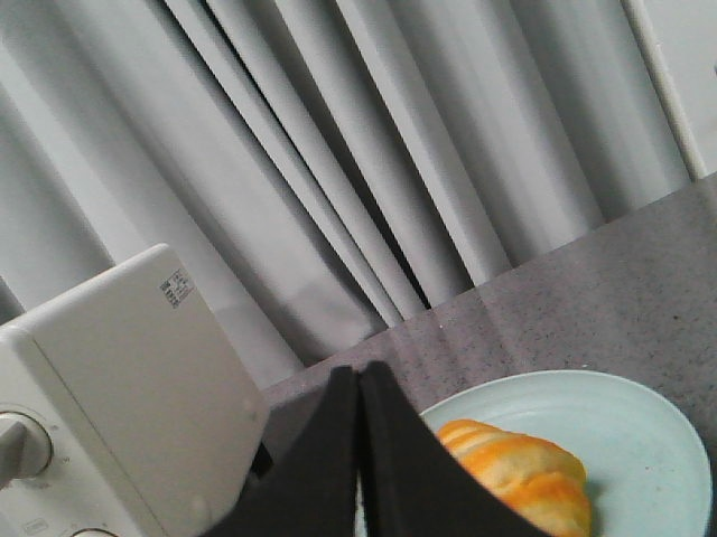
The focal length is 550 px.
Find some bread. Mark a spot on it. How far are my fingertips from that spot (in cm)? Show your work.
Where the fingertips would meet: pixel (366, 405), depth ≈ 11.7 cm
Bread: pixel (525, 477), depth ≈ 24.9 cm
Ahead = object depth − fingertip depth = 24.9 − 11.7 = 13.2 cm
Right of the fingertips ≈ 7.3 cm
Down from the fingertips ≈ 6.8 cm
Distance = √(ahead² + right² + down²) = √(13.2² + 7.3² + 6.8²) = 16.5 cm
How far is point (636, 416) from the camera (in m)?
0.292
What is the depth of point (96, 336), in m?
0.319
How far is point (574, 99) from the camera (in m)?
0.611
